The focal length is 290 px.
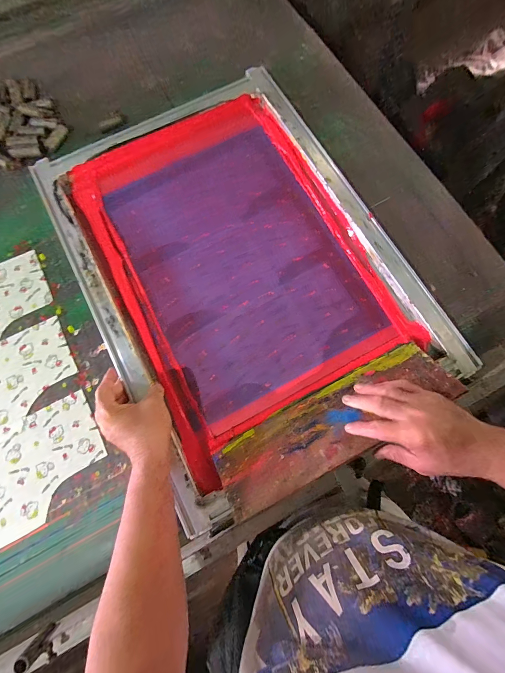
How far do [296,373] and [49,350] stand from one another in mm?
441

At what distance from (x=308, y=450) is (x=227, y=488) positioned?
12.8 cm

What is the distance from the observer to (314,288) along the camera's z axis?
0.533 meters

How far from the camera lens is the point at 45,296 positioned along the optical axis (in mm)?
542

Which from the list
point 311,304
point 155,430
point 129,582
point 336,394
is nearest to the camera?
point 129,582

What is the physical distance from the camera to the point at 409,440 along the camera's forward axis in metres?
0.349

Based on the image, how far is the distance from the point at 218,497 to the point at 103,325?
0.342m

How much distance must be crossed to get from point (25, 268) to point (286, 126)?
600 mm

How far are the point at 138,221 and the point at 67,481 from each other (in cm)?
48.4

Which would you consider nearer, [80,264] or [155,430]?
[155,430]

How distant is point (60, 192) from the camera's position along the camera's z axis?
1.855 feet

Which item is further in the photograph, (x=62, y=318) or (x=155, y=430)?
(x=62, y=318)

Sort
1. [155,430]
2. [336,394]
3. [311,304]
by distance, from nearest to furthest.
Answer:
[155,430], [336,394], [311,304]

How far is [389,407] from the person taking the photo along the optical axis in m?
0.376

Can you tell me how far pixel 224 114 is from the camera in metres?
0.638

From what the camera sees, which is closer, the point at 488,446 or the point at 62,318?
the point at 488,446

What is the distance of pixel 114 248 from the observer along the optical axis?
21.93 inches

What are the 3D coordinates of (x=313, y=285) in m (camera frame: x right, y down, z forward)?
(0.114, -0.096, 0.535)

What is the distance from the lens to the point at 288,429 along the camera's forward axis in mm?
443

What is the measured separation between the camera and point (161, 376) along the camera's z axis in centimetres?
49.3

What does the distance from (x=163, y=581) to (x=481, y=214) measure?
183.4 cm

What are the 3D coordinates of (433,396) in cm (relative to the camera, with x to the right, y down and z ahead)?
(23.7, 7.9, 37.4)

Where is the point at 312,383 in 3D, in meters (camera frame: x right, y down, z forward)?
(0.100, 0.079, 0.481)
